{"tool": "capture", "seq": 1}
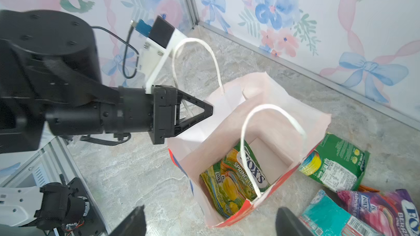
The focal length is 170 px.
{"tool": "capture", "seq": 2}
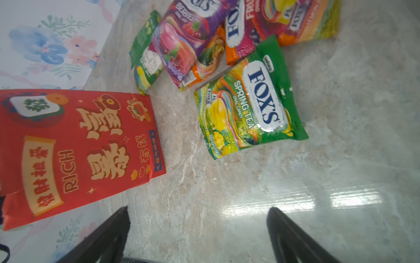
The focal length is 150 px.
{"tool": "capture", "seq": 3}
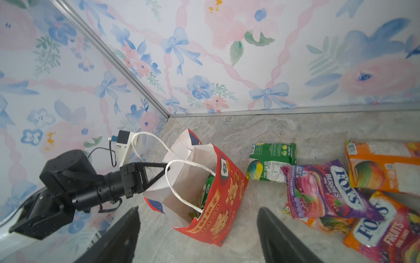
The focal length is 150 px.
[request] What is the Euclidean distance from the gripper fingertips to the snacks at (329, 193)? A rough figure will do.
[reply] 39 centimeters, roughly.
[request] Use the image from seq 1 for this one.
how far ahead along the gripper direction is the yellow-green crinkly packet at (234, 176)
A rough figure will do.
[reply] The yellow-green crinkly packet at (234, 176) is 26 centimeters ahead.
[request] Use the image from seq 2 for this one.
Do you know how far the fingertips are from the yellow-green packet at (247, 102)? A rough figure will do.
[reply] Roughly 18 centimeters.
